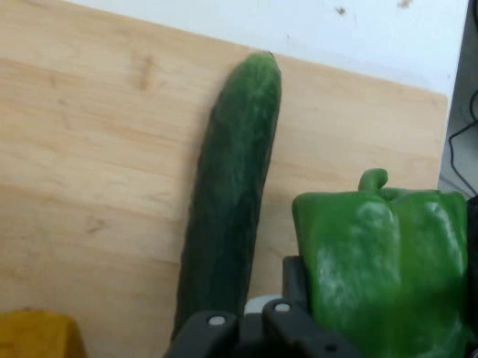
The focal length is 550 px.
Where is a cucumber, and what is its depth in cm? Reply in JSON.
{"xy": [236, 148], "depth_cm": 30.2}
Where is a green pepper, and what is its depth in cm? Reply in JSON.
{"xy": [382, 250], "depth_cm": 17.7}
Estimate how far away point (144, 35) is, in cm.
34.5
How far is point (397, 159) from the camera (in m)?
0.355
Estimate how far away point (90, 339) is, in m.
0.303
